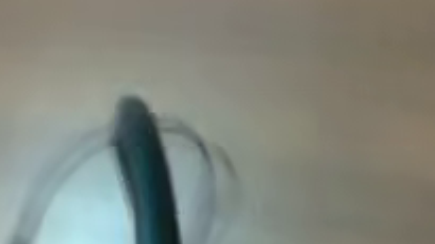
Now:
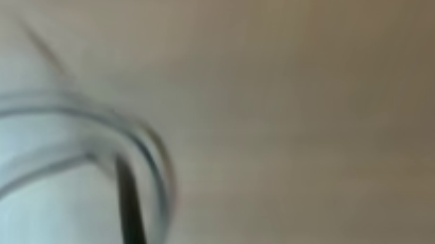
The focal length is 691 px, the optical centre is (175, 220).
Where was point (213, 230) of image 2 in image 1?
out of view
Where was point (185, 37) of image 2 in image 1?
out of view
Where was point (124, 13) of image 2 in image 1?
out of view
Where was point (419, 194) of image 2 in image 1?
out of view
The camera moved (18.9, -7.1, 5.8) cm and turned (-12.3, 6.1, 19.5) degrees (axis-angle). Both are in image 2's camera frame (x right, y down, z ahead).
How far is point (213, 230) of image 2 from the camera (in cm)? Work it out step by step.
In image 1: out of view, so can't triangulate
Depth ~ 34.0 cm
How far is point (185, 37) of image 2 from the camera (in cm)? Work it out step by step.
In image 1: out of view, so can't triangulate
Depth ~ 35.2 cm
